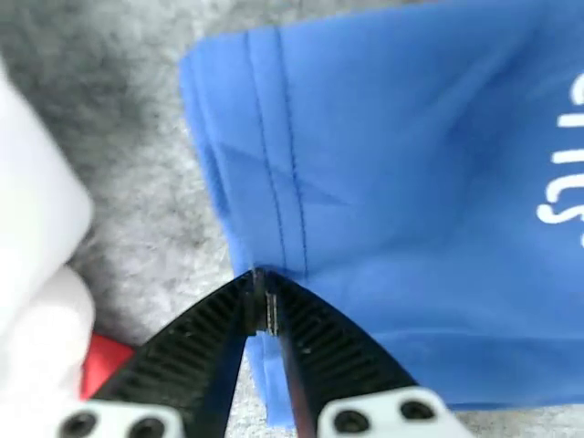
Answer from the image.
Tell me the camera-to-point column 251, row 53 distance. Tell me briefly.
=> Point column 251, row 53 sits 102 millimetres from the camera.
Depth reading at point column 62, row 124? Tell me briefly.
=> The camera is separated from point column 62, row 124 by 114 millimetres.
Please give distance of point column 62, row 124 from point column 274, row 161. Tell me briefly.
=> The 3D distance between point column 62, row 124 and point column 274, row 161 comes to 58 millimetres.
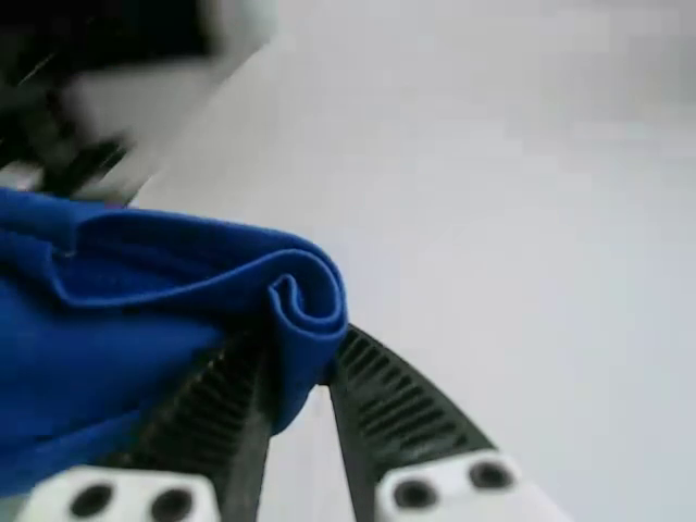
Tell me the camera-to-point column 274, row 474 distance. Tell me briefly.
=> Point column 274, row 474 sits 644 millimetres from the camera.
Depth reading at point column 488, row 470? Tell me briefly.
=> The camera is separated from point column 488, row 470 by 82 millimetres.
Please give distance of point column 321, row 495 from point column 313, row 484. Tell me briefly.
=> The 3D distance between point column 321, row 495 and point column 313, row 484 comes to 18 millimetres.
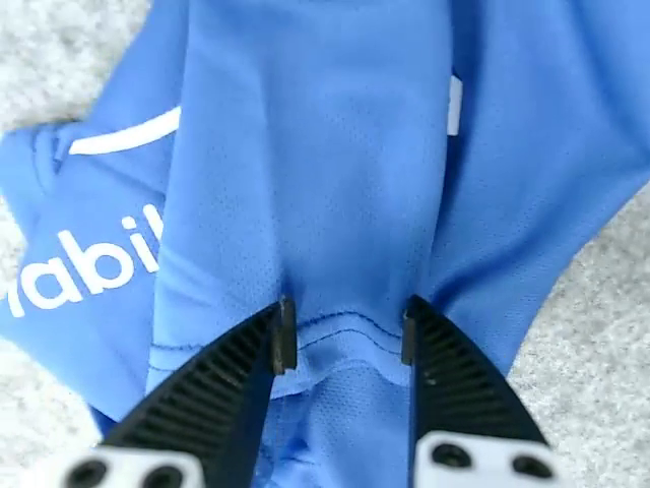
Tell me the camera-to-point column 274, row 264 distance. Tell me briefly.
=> Point column 274, row 264 sits 128 millimetres from the camera.
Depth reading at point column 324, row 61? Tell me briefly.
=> The camera is separated from point column 324, row 61 by 118 millimetres.
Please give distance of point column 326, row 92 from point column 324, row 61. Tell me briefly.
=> The 3D distance between point column 326, row 92 and point column 324, row 61 comes to 7 millimetres.
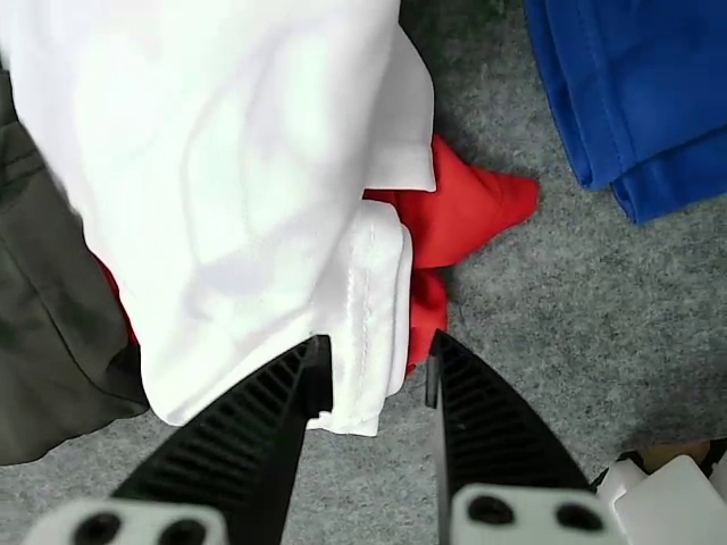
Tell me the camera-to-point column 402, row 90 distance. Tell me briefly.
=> Point column 402, row 90 sits 179 millimetres from the camera.
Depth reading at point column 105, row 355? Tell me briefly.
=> The camera is separated from point column 105, row 355 by 224 millimetres.
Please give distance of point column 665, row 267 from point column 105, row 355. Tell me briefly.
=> The 3D distance between point column 665, row 267 and point column 105, row 355 comes to 244 millimetres.
